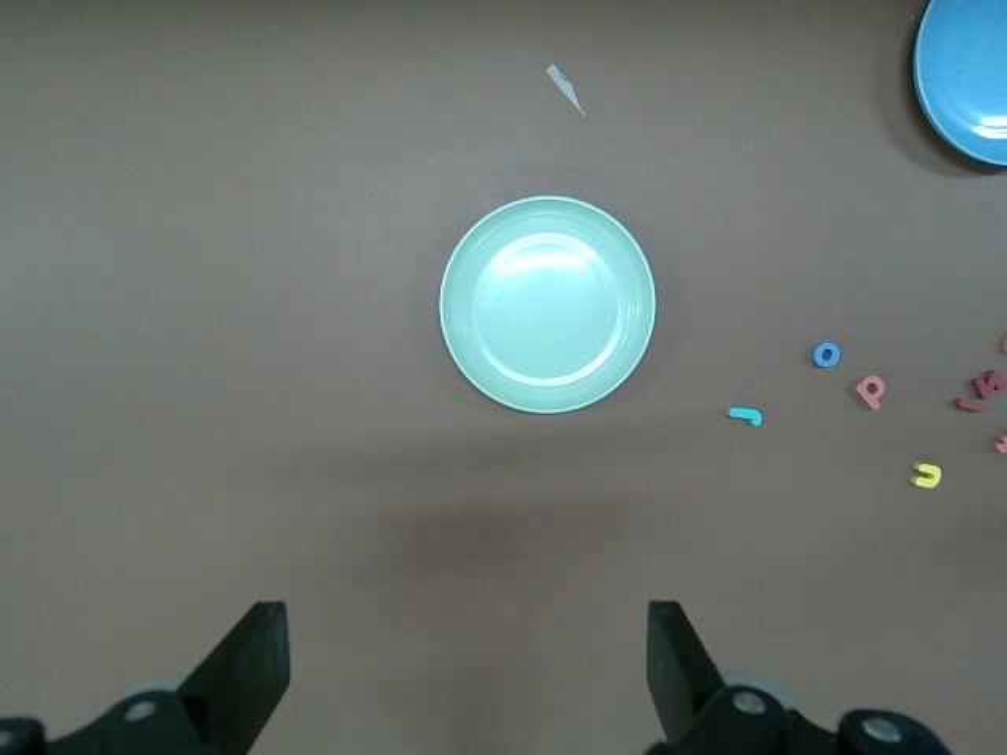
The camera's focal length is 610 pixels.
Question: the green plate @ (545, 304), width
Answer: 0.199 m

